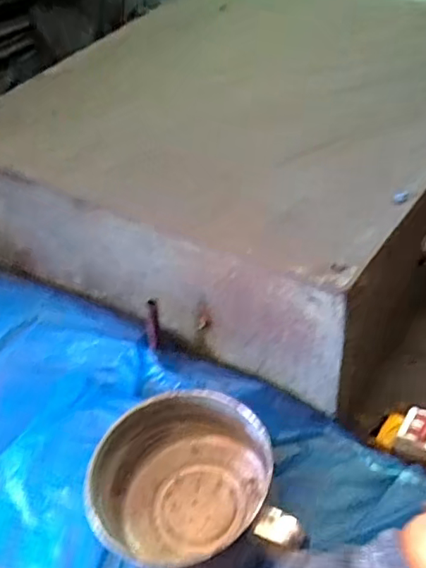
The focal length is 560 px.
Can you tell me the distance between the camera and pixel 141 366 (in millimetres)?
581

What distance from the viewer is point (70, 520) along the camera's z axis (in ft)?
1.566

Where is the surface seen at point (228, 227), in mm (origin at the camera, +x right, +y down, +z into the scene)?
(14, -48, 494)

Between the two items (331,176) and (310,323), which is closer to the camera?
(310,323)

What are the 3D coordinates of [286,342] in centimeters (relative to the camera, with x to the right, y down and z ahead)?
(6.8, 5.5, 51.4)

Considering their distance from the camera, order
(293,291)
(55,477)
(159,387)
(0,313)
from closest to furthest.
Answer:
(293,291) → (55,477) → (159,387) → (0,313)

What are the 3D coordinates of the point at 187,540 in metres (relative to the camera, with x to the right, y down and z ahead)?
(-0.021, 0.208, 0.440)

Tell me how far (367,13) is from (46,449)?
2.080 feet

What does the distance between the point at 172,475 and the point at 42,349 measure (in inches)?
8.76

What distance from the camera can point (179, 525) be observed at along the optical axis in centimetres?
45.1

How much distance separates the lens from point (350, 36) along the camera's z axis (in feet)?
2.285

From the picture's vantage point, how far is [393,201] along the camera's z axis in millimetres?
498

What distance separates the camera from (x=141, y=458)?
49.4cm

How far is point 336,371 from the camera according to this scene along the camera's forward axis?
491 mm

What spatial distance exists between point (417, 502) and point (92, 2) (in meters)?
1.067

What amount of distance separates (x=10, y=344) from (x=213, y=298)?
0.248 m

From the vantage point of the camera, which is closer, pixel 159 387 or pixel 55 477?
pixel 55 477

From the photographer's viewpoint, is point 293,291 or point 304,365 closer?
point 293,291

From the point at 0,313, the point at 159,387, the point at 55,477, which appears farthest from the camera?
the point at 0,313

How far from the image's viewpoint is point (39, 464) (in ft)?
1.722

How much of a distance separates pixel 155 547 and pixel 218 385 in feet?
0.548

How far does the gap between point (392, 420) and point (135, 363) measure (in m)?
0.266

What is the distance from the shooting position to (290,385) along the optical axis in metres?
0.549
